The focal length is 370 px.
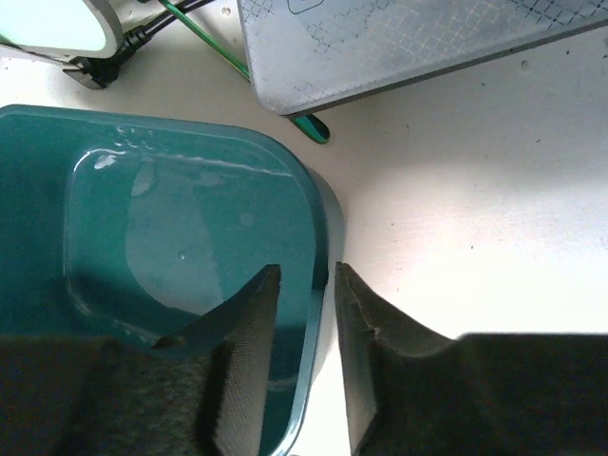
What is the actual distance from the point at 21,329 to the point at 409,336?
11.07 inches

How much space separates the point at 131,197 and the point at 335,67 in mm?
177

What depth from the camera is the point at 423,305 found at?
196 mm

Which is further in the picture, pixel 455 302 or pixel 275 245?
pixel 275 245

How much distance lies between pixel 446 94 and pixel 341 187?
7.0cm

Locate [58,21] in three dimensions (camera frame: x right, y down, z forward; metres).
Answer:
(-0.127, -0.107, 0.188)

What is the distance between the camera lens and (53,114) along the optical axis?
0.197 m

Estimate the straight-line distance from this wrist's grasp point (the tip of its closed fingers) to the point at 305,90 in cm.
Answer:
7.9

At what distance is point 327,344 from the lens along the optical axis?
0.218 m

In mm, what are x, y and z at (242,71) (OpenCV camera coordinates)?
(-38, -94, 221)

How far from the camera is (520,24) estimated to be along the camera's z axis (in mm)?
128

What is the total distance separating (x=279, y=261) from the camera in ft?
0.731

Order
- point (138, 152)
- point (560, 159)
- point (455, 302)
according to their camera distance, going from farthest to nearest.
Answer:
1. point (138, 152)
2. point (455, 302)
3. point (560, 159)

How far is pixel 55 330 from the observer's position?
26.3 cm

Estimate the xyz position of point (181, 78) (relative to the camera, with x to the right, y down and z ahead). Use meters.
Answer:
(-0.081, -0.099, 0.241)

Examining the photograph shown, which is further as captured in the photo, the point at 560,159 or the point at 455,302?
the point at 455,302

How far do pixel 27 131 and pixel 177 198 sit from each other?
97 mm

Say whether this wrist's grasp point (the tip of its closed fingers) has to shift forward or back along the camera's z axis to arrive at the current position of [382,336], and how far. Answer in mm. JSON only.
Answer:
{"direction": "back", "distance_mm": 72}

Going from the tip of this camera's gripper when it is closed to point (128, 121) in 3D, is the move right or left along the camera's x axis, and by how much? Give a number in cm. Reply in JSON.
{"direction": "left", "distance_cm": 7.8}

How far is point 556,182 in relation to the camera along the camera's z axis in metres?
0.168

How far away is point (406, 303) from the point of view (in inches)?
7.85

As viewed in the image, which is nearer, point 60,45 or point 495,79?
point 495,79

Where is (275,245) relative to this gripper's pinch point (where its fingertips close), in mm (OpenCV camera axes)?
(-13, -9, 73)

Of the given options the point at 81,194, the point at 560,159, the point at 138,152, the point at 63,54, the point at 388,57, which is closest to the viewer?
the point at 388,57

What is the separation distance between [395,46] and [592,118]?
0.310 feet

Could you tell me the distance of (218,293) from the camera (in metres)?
0.241

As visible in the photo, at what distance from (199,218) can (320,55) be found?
13.1 cm
